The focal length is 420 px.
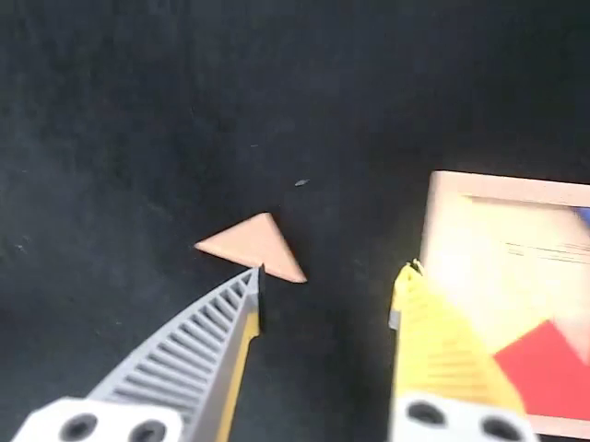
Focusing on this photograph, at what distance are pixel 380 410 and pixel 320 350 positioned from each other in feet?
0.146

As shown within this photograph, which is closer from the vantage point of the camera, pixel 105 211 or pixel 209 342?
pixel 209 342

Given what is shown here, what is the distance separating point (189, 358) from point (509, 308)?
16.7cm

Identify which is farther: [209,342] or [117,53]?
[117,53]

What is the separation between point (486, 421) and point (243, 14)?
19.3 cm

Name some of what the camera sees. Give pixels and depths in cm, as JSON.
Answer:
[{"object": "peach triangle", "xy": [254, 243], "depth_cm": 21.3}, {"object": "tray", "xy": [442, 185], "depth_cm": 19.9}]

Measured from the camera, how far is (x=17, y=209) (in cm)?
22.0

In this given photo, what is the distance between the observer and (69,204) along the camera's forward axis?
8.56 inches

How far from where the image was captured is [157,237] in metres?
0.217

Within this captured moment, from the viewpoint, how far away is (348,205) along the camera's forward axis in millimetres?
206

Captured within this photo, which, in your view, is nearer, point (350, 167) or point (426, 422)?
point (426, 422)

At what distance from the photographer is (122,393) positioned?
83 millimetres

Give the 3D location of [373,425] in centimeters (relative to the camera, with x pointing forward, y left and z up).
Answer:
(22.1, -4.2, -10.7)

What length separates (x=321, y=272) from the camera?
213 mm

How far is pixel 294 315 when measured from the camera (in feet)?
0.711

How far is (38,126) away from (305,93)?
0.138 m

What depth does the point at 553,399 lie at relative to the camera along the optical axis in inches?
8.11

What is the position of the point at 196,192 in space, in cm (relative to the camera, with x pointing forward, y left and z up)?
(21.2, 5.0, 1.5)
